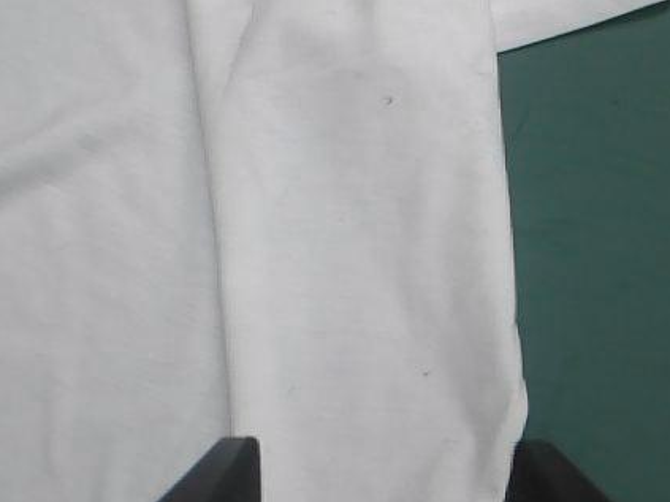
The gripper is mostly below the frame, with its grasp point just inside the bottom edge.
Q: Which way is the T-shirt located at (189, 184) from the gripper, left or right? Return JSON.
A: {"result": "left"}
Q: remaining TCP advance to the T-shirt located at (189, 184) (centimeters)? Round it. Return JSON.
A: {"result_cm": 21}
